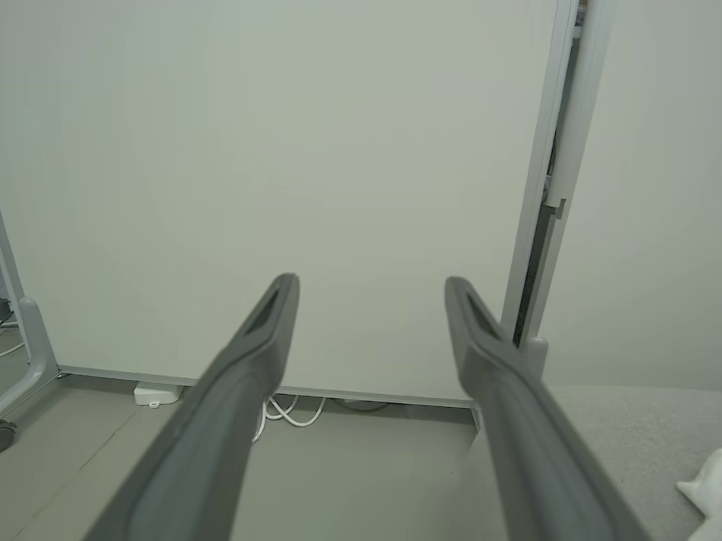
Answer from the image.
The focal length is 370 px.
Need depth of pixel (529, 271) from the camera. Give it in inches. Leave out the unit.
25.7
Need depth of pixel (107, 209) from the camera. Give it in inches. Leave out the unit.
27.0
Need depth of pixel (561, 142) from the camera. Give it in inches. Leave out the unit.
22.2
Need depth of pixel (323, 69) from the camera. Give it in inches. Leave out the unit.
22.0
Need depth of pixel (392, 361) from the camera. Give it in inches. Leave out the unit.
29.3
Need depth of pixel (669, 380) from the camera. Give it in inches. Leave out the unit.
27.0
